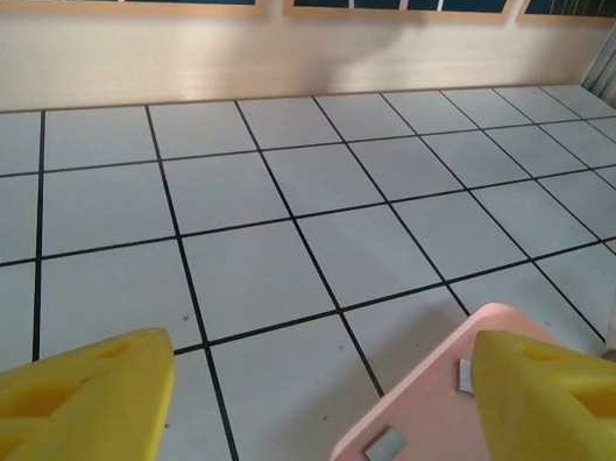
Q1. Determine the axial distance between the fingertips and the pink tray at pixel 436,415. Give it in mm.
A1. ~129 millimetres

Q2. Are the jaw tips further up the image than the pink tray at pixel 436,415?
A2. yes

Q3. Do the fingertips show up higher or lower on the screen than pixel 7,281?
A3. lower

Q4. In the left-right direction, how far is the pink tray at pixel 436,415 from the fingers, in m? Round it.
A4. 0.07 metres to the right

